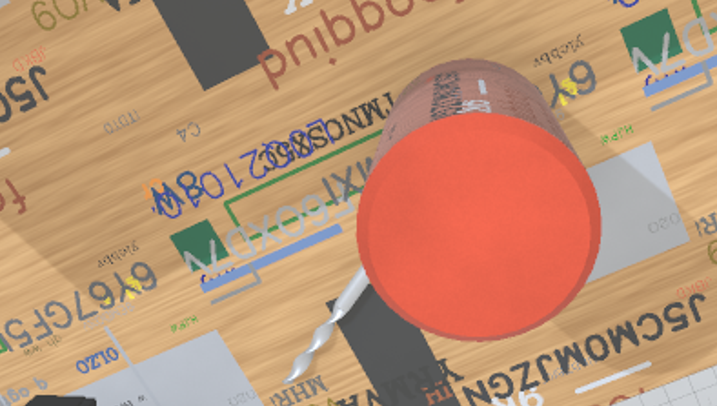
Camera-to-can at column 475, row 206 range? 22.1 cm
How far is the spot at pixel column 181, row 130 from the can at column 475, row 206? 16.6 cm
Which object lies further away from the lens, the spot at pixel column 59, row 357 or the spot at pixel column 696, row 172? the spot at pixel column 59, row 357
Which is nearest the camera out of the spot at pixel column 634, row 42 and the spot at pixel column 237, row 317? the spot at pixel column 634, row 42
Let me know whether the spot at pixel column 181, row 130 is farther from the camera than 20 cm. yep
